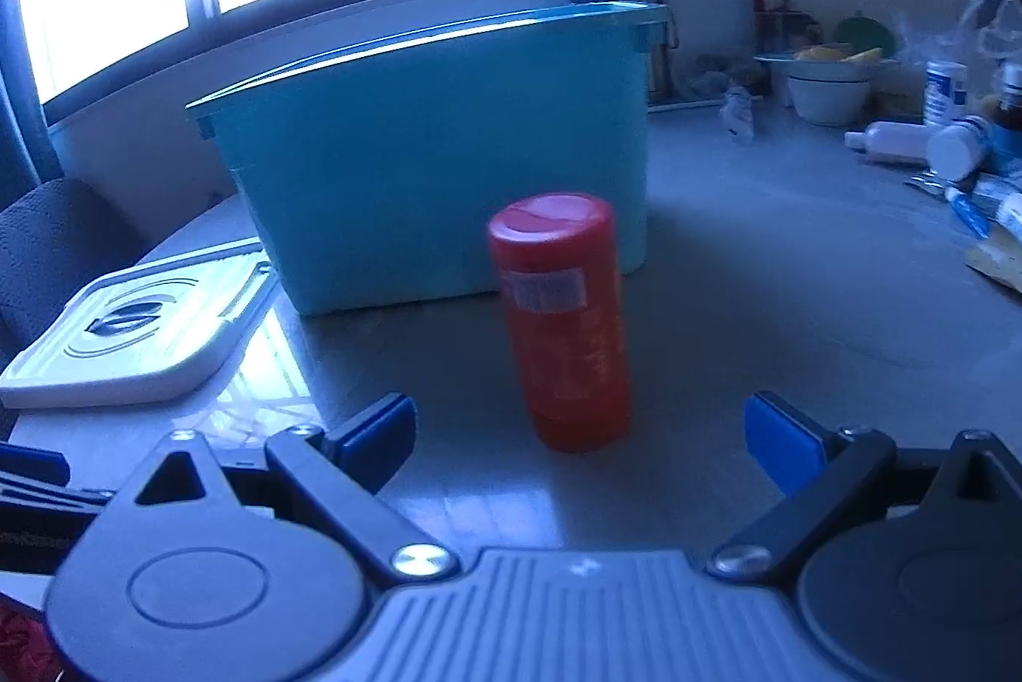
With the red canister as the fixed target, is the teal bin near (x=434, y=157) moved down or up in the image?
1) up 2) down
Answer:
2)
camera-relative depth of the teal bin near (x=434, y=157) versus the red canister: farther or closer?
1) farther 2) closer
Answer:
1)
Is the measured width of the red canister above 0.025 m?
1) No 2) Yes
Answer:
2)
